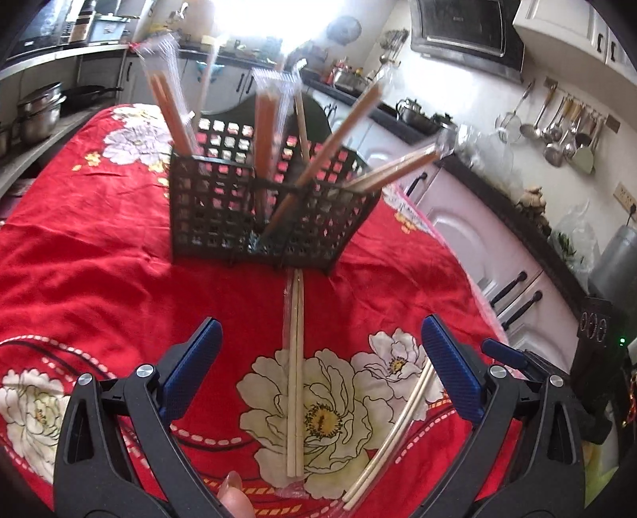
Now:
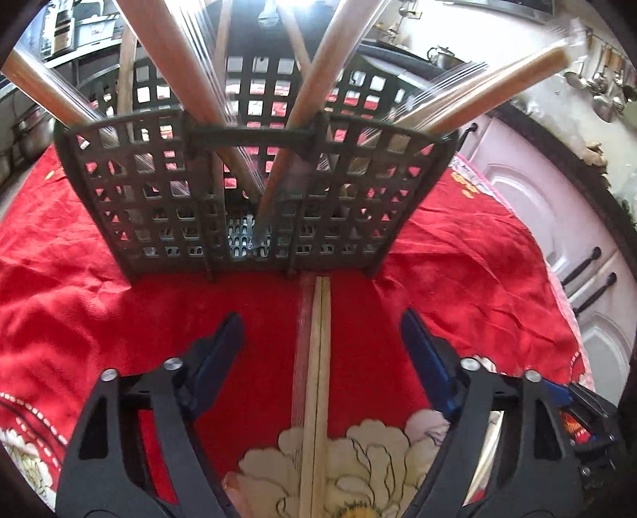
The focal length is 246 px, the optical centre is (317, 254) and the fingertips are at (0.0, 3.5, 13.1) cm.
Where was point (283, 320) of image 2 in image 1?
[275, 293]
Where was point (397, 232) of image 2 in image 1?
[343, 247]
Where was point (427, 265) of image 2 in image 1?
[365, 271]
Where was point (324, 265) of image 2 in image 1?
[300, 263]
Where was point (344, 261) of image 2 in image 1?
[312, 262]
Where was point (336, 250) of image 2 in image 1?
[308, 254]
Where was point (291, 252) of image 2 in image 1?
[283, 252]
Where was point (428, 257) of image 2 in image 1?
[365, 266]
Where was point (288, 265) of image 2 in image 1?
[280, 260]
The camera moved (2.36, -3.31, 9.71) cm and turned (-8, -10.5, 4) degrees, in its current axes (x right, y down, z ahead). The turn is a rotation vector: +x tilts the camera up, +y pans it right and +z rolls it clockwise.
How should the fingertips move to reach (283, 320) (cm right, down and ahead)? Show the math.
Match in image 1: (275, 293)
Lens distortion: small
With the camera's turn undone = (275, 293) rotated by (8, 10.5, -4) degrees = (322, 259)
Shift in y = 259 - 320 = -61 px
Pixels from centre = 259 - 254 = 5 px
Depth = (focal length * move down - pixels from centre * move ahead) / shift = (246 * (-3.31) - 5 * 9.71) / (-61) = (-814.26 - 48.55) / (-61) = -862.81 / (-61) = 14.1 cm
Right of the camera = (x - centre x) * depth / focal length = (283 - 317) * 14.1 / 246 = -1.9 cm
Down from the camera = (y - centre y) * depth / focal length = (320 - 254) * 14.1 / 246 = 3.8 cm
Offset = (right, down, depth) - fingertips = (-1.9, 3.8, 14.1) - (0.0, 3.5, 13.1) = (-1.9, 0.3, 1.0) cm
Would the fingertips close on that exact spot? maybe
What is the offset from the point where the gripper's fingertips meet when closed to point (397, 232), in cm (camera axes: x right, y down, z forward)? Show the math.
Match in image 1: (343, 247)
Lens distortion: too large to triangulate
Estimated depth ~ 14.0 cm
Right of the camera ~ 4.7 cm
Down from the camera ~ -1.3 cm
Offset = (right, down, depth) - fingertips = (4.7, -1.3, 14.0) - (0.0, 3.5, 13.1) = (4.7, -4.8, 0.9) cm
Would the fingertips close on that exact spot? no
